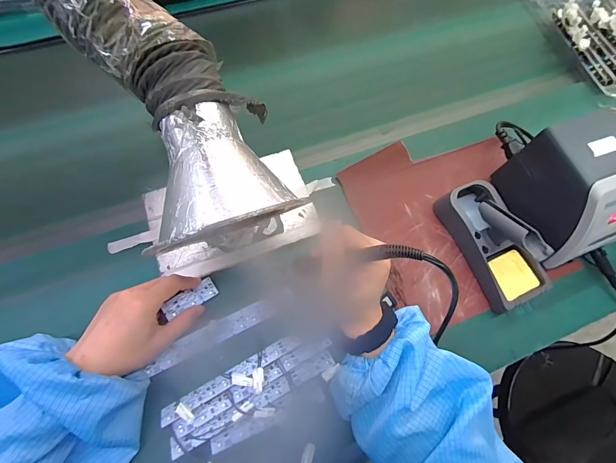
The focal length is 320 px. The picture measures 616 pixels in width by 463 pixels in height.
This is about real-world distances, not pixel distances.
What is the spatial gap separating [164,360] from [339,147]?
0.378 m

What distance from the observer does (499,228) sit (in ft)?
1.326

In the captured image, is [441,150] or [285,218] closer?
[285,218]

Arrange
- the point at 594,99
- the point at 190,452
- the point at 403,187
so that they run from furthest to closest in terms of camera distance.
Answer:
the point at 594,99, the point at 403,187, the point at 190,452

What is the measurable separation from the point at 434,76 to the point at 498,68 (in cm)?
11.7

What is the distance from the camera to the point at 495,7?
66.9cm

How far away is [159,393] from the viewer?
1.209 feet

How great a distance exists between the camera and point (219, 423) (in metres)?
0.355

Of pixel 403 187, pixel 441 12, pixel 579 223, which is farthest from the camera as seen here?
pixel 441 12

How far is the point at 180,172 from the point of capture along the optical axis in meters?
0.297

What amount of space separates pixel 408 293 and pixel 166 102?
0.357m

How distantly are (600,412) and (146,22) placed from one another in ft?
3.105

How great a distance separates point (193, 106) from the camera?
301 mm

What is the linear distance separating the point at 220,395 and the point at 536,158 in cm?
47.1

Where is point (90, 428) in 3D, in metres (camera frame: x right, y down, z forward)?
(-0.201, 0.182, 0.300)

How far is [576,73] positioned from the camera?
59.5cm

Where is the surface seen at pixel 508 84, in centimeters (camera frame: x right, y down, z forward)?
(34.8, -25.4, 56.3)

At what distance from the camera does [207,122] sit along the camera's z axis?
0.994 ft

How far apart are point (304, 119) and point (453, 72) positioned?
301 millimetres

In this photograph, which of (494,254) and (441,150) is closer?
(494,254)

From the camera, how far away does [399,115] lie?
1.796 feet

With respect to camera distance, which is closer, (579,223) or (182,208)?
(182,208)

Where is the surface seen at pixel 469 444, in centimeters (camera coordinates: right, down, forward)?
(16.0, 21.0, 32.1)
